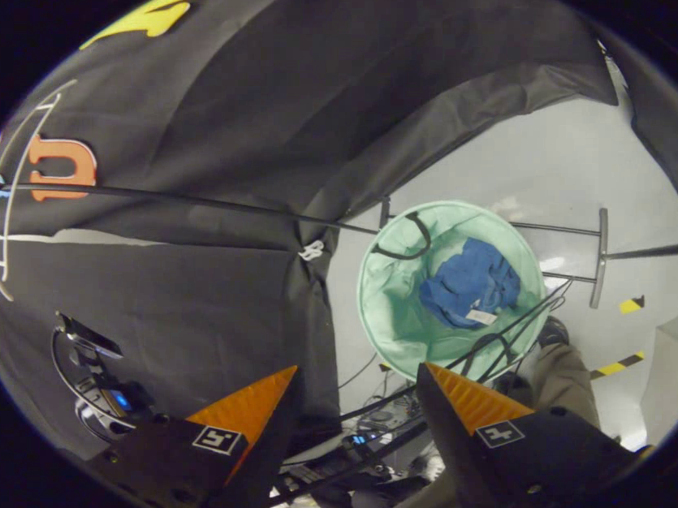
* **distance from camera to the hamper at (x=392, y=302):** 23.9 inches
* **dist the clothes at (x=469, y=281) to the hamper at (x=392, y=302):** 8.2 inches
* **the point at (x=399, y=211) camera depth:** 38.9 inches
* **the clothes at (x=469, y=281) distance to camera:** 23.6 inches
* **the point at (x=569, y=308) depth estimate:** 21.3 inches
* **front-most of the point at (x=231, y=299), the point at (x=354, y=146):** The point at (x=354, y=146)
